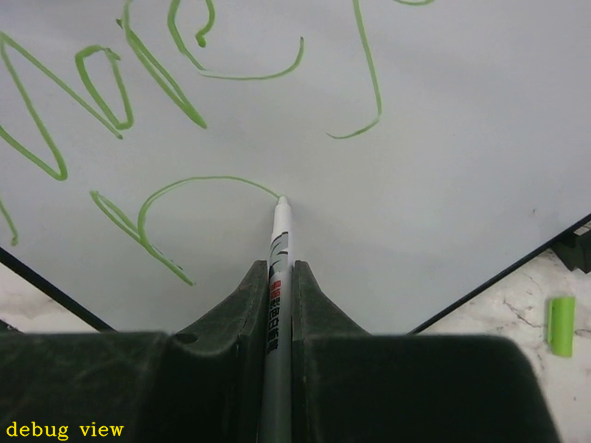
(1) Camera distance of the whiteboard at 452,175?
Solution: ~203 millimeters
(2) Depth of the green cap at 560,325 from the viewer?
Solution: ~252 millimeters
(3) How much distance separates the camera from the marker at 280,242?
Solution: ~155 millimeters
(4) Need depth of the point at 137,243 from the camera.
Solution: ~168 millimeters
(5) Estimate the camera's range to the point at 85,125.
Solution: ~140 millimeters
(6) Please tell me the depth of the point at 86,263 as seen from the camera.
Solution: ~166 millimeters
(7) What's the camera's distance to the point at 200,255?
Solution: ~181 millimeters
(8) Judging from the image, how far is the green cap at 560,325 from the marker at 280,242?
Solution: ~225 millimeters
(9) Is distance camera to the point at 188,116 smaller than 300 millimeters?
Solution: yes
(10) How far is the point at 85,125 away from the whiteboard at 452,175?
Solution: ~181 millimeters
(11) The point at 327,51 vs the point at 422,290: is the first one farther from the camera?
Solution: no
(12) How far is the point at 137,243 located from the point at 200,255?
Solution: ~30 millimeters
